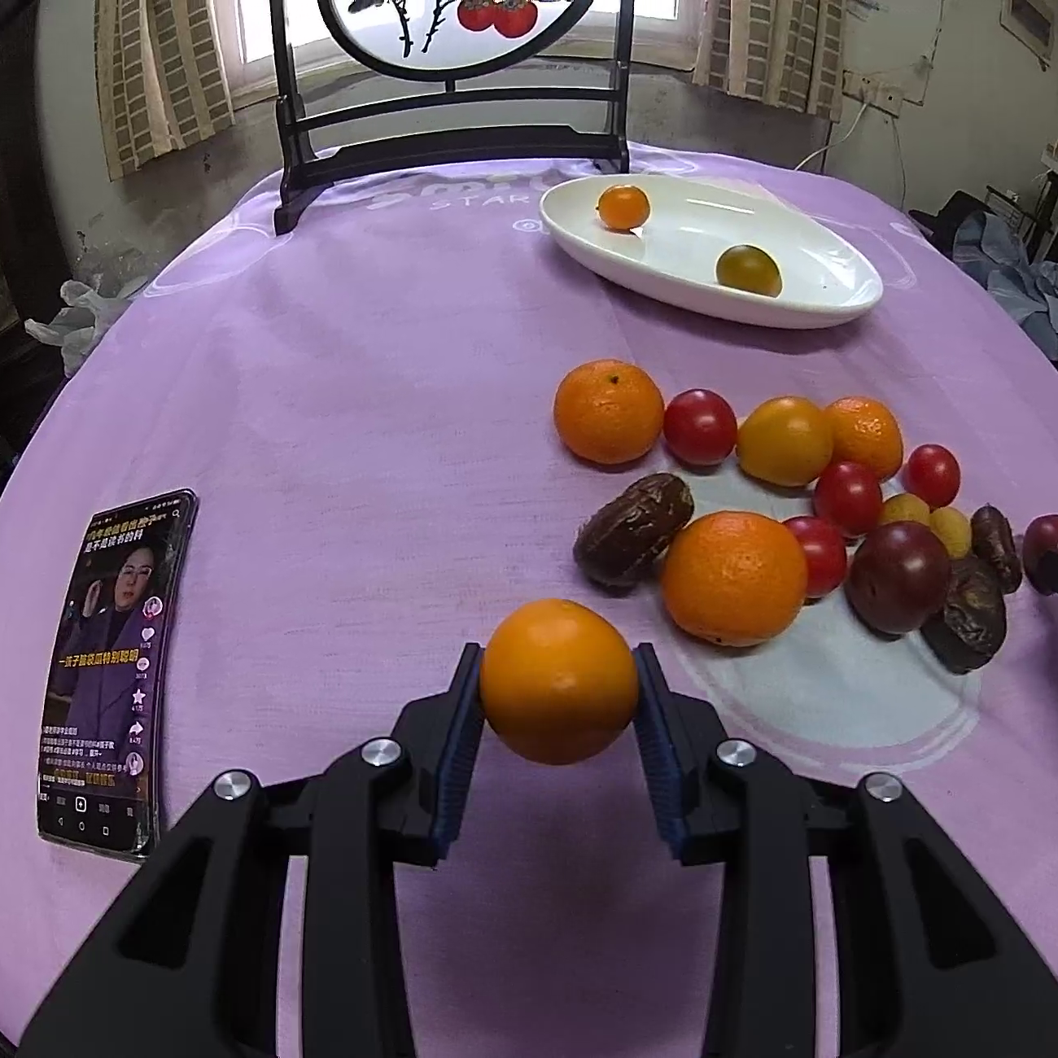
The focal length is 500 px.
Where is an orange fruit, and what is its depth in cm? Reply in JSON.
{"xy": [557, 681], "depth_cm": 9.5}
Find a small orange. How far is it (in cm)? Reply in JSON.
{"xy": [606, 402], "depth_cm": 18.0}
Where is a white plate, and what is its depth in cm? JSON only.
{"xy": [670, 255], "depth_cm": 30.9}
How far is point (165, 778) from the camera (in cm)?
11.8
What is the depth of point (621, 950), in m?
0.102
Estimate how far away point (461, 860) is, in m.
0.117
